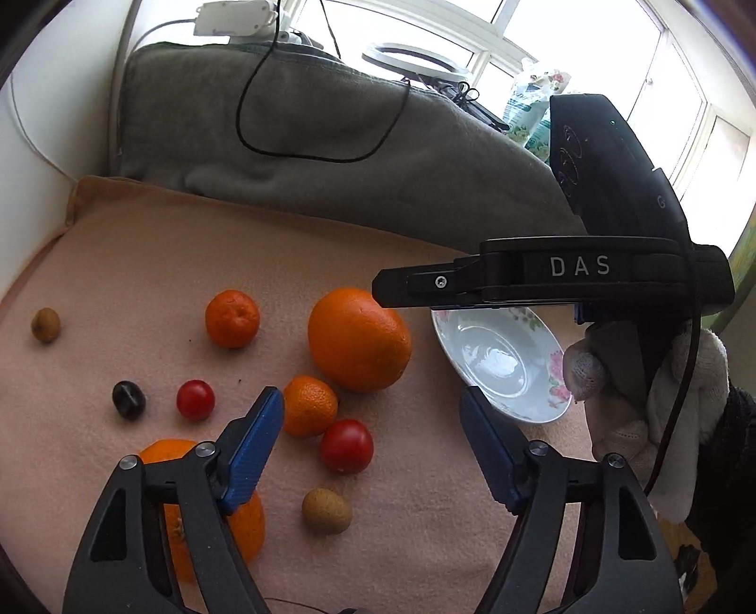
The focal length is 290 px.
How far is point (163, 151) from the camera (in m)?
0.239
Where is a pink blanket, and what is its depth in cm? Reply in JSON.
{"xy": [130, 280], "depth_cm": 18.8}
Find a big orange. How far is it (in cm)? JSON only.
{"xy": [360, 344], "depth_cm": 17.7}
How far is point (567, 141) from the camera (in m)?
0.104
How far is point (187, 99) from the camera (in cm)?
20.3
